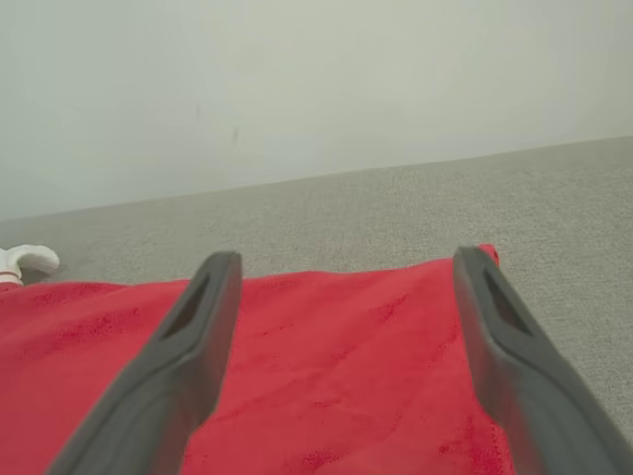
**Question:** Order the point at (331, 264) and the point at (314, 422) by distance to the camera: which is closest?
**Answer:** point at (314, 422)

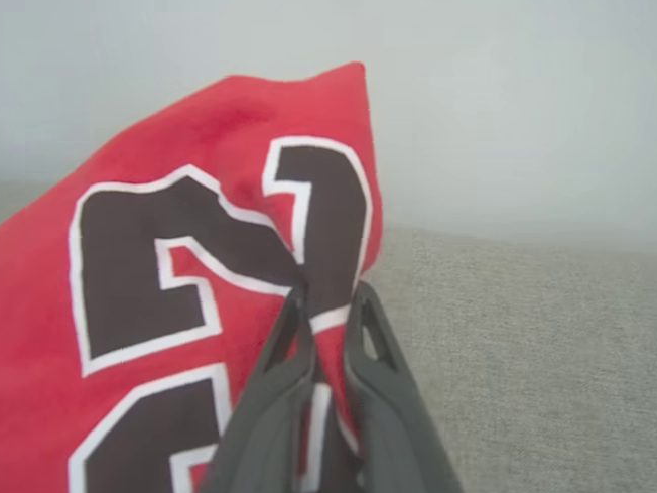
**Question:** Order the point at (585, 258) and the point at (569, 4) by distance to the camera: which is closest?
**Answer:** point at (585, 258)

